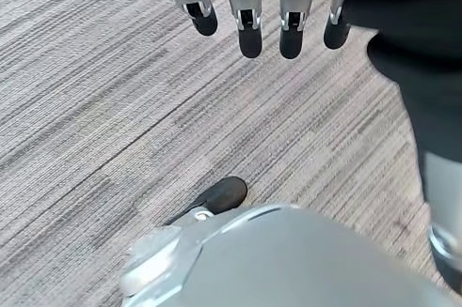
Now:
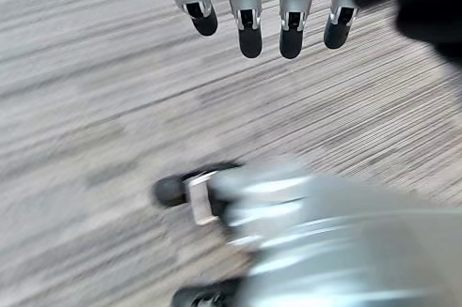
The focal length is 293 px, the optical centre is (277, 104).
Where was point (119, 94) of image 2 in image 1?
[94, 145]
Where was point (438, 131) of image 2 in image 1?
hidden
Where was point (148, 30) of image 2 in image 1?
[99, 69]
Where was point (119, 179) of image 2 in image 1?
[125, 228]
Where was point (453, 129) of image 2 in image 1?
hidden
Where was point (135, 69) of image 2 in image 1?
[100, 115]
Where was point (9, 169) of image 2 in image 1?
[11, 255]
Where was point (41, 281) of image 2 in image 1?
out of view
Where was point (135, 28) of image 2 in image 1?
[84, 72]
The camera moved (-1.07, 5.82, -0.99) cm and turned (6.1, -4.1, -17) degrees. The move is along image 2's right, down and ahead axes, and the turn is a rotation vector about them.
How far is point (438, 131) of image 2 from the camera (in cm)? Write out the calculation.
Same point in image 1: hidden, so can't triangulate
Depth ≈ 67.0 cm
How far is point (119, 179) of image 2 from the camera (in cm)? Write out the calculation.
Same point in image 1: (125, 228)
Lens distortion: small
With the camera's turn undone = (125, 228) rotated by (-6.1, 4.1, 17) degrees = (111, 212)
Disparity in y = 212 − 179 = 33 px
Pixels from centre = 212 − 104 = 108 px
Depth = (focal length × move down − pixels from centre × move ahead) ÷ disparity = (293 × 5.82 − 108 × (-0.99)) ÷ 33 = (1705.26 − (-106.92)) ÷ 33 = 1812.18 ÷ 33 = 54.9 cm
